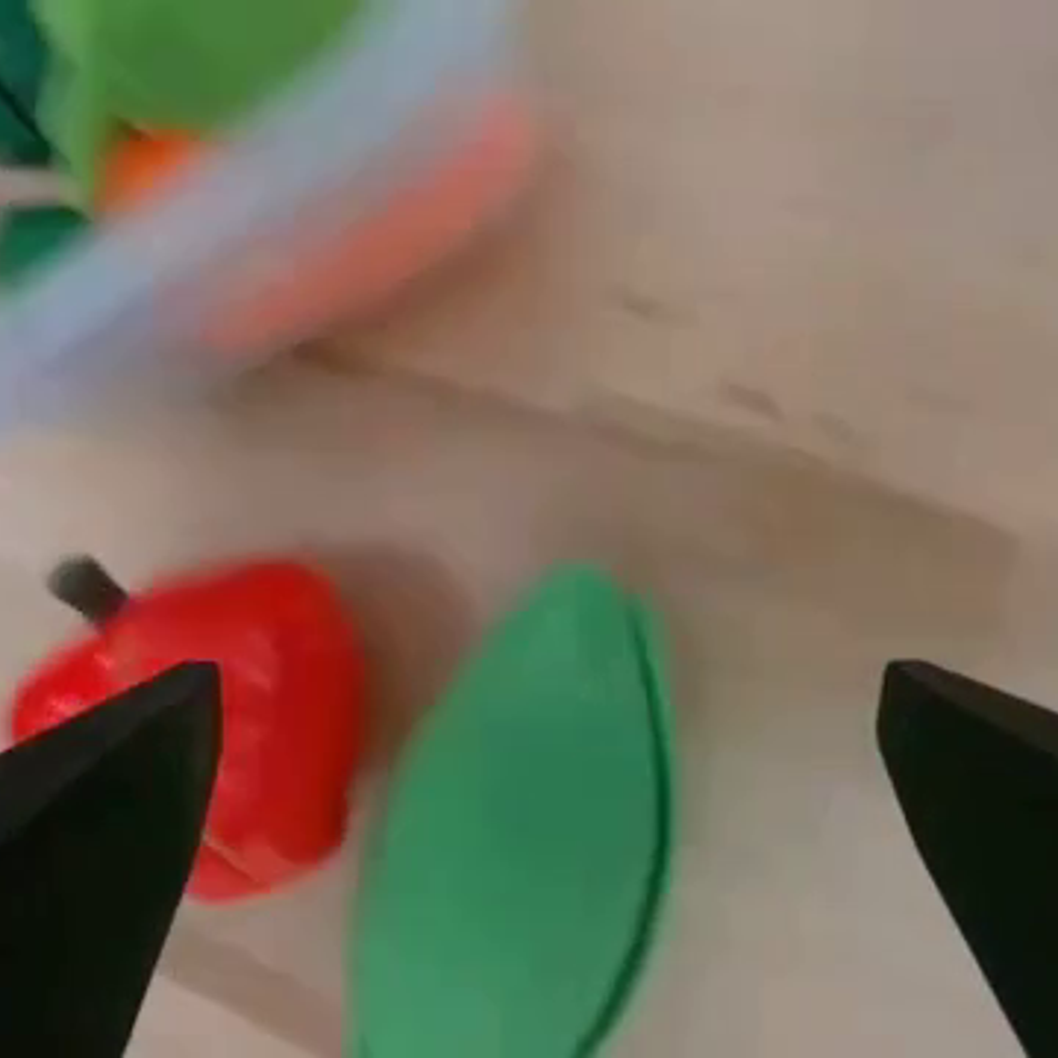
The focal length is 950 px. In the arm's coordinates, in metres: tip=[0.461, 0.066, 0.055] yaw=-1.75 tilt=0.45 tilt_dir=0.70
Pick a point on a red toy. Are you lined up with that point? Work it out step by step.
Red toy: at (289, 718)
Where the gripper would land: (614, 652)
Error right in the image: about -0.049 m
Error up in the image: about -0.013 m
Image right, in the arm's axes = (cos(yaw), sin(yaw)) = (cos(-1.75), sin(-1.75)) = (-0.178, -0.984)
Image up, in the arm's axes = (-sin(yaw), cos(yaw)) = (0.984, -0.178)
Move = error right * image right + error up * image up = -0.049 * (-0.178, -0.984) + (-0.013) * (0.984, -0.178) = (-0.004, 0.051) m
New position = tip + move = (0.461, 0.066) + (-0.004, 0.051) = (0.457, 0.117) m
Distance to move = sqrt((-0.004)^2 + 0.051^2) = 0.051 m
Lined up (within 0.02 m)? 0.051 >= 0.02, so no
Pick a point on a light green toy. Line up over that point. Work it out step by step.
Light green toy: at (527, 809)
Where the gripper would land: (614, 652)
Error right in the image: about -0.011 m
Error up in the image: about -0.022 m
Image right, in the arm's axes = (cos(yaw), sin(yaw)) = (cos(-1.75), sin(-1.75)) = (-0.178, -0.984)
Image up, in the arm's axes = (-sin(yaw), cos(yaw)) = (0.984, -0.178)
Move = error right * image right + error up * image up = -0.011 * (-0.178, -0.984) + (-0.022) * (0.984, -0.178) = (-0.020, 0.015) m
New position = tip + move = (0.461, 0.066) + (-0.020, 0.015) = (0.441, 0.081) m
Distance to move = sqrt((-0.020)^2 + 0.015^2) = 0.025 m
Lined up to begin with (within 0.02 m)? 0.025 >= 0.02, so no
